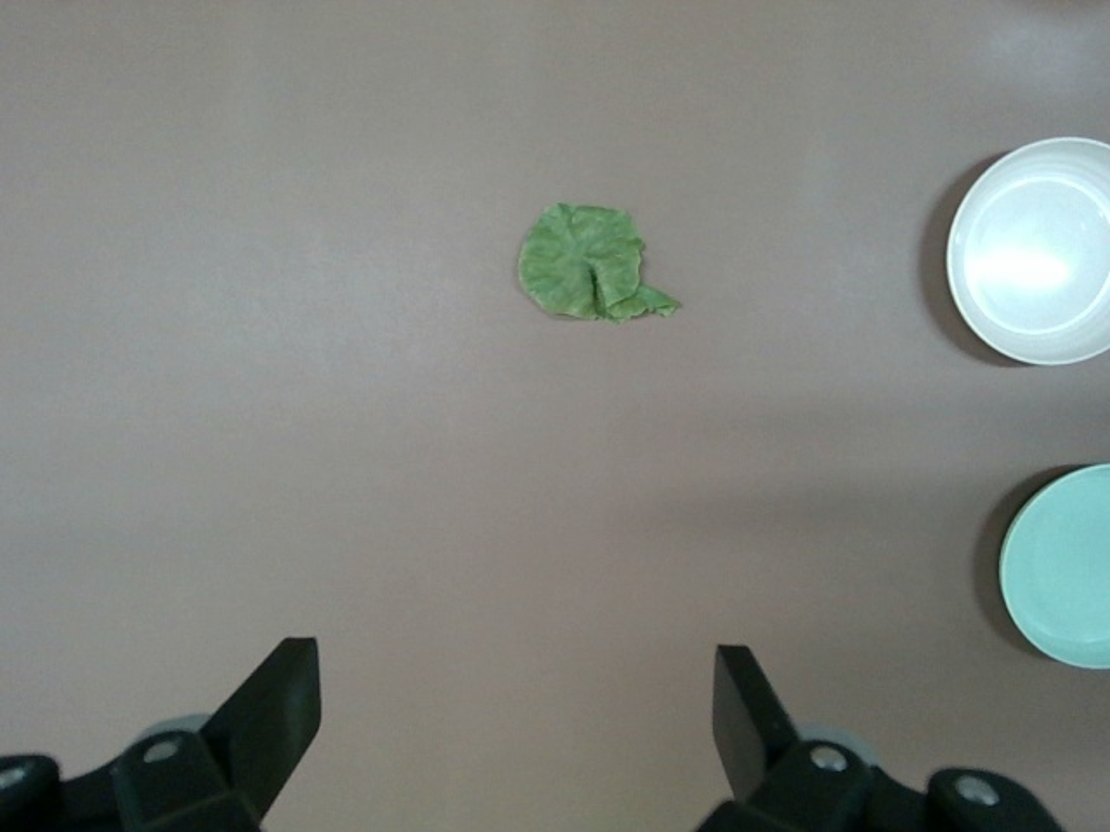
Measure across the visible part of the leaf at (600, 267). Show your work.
True size: about 9.9 cm
Endpoints: (595, 318), (606, 209)
Apparent size = sqrt((606 - 595)^2 + (318 - 209)^2) = 110 px
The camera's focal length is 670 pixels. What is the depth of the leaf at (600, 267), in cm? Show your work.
Depth = focal length * true size / apparent size = 670 * 9.9 / 110 = 60.3 cm
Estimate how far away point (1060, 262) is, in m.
0.614
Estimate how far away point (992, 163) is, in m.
0.613
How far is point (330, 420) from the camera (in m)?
0.640
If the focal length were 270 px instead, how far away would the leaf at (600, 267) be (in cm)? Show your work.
Depth = focal length * true size / apparent size = 270 * 9.9 / 110 = 24.3 cm
